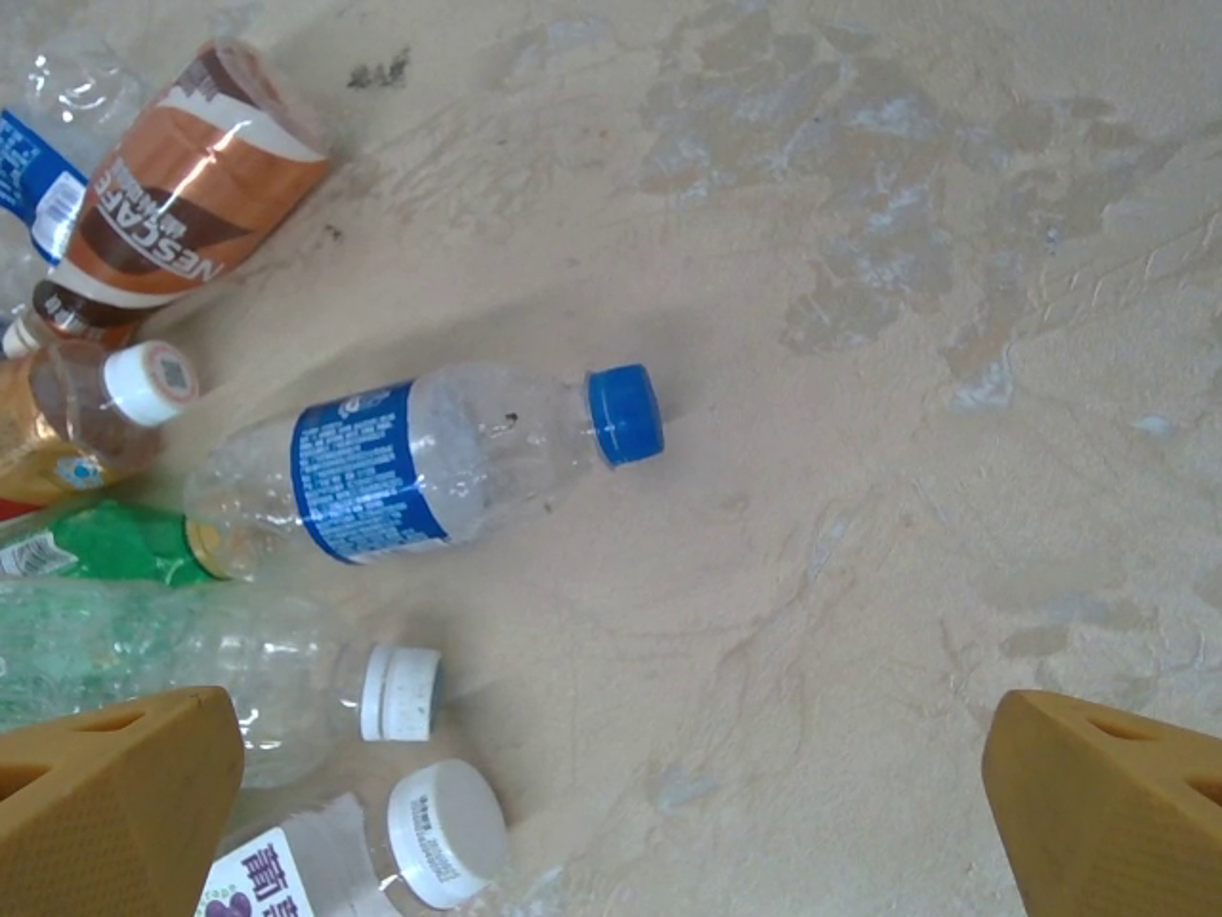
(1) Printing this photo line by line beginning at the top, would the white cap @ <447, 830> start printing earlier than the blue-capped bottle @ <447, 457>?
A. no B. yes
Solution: A
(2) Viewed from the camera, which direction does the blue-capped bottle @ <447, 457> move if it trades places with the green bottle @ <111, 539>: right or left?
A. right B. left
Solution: B
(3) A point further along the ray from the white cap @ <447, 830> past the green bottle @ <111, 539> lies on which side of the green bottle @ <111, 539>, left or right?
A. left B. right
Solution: A
